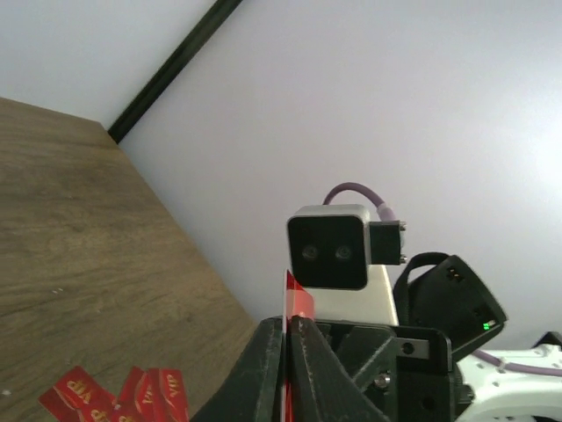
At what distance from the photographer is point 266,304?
0.767 meters

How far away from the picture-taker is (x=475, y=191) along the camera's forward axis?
25.84 inches

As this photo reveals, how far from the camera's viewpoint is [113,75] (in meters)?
0.740

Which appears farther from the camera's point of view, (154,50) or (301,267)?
(154,50)

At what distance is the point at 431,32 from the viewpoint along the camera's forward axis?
2.206 ft

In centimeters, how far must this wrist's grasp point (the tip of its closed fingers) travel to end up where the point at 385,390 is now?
8.6

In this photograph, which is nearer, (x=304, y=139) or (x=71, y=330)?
(x=71, y=330)

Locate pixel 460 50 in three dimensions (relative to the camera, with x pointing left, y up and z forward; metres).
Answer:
(-0.341, 0.316, 0.659)

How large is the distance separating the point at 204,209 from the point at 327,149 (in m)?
0.317

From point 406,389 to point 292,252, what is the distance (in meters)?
0.090

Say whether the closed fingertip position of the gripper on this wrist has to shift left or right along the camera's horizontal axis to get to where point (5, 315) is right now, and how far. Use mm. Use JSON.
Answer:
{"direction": "left", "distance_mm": 293}

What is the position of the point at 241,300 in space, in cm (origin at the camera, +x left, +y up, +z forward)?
(9.9, -19.6, 78.2)

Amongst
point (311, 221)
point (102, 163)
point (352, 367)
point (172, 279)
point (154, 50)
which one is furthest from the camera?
point (154, 50)

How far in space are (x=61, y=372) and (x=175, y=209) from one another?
50.2 centimetres

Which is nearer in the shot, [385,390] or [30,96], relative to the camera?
[385,390]

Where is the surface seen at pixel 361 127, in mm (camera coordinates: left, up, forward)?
(-159, 180, 711)

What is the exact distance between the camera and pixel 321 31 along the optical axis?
73.1 cm

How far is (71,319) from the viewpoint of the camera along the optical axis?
1.343 feet

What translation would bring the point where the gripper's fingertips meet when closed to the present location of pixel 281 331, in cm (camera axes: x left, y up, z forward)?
(0.1, 0.6, -1.1)

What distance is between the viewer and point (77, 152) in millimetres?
659

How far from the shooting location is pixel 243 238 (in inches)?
30.73

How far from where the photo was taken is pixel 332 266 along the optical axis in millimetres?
184

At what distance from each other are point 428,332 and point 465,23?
2.292 ft

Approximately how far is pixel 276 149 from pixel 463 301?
0.587 m

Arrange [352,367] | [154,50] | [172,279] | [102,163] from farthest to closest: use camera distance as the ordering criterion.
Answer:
[154,50]
[102,163]
[172,279]
[352,367]

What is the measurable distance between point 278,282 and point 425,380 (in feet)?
1.962

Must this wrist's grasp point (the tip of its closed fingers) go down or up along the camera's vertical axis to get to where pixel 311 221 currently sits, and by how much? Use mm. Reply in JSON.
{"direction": "up", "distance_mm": 31}
